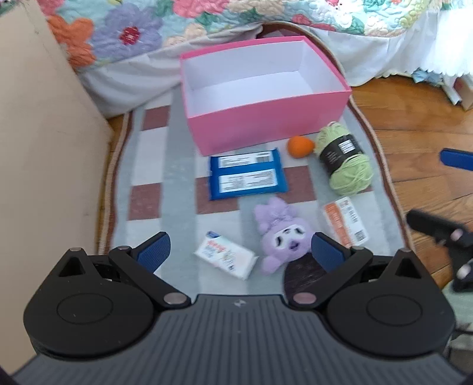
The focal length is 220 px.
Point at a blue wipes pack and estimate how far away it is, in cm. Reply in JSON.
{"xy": [246, 174], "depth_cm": 36.1}
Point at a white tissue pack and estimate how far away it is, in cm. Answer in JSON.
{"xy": [224, 257], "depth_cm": 30.1}
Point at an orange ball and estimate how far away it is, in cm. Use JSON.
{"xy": [300, 145], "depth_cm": 36.7}
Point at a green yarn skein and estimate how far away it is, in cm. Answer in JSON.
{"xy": [344, 160], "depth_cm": 31.1}
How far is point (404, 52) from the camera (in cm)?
42.1
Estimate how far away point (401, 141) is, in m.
0.413
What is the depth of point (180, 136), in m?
0.432
